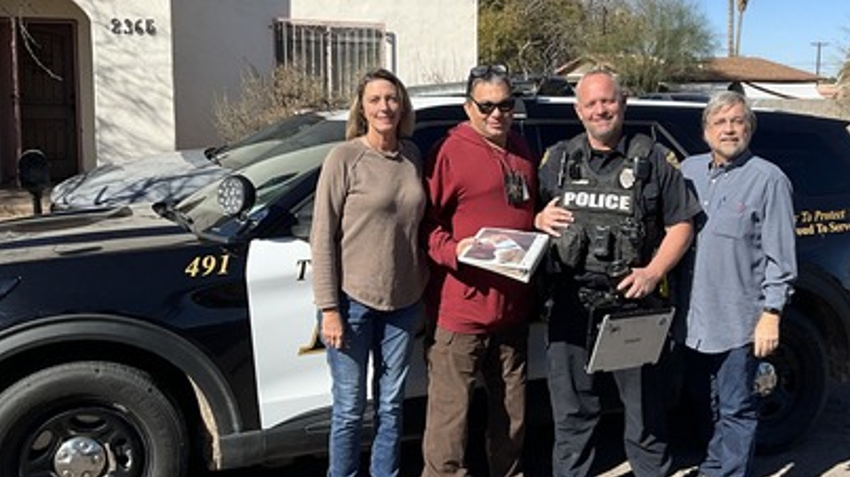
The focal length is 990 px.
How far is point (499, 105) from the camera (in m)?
3.667
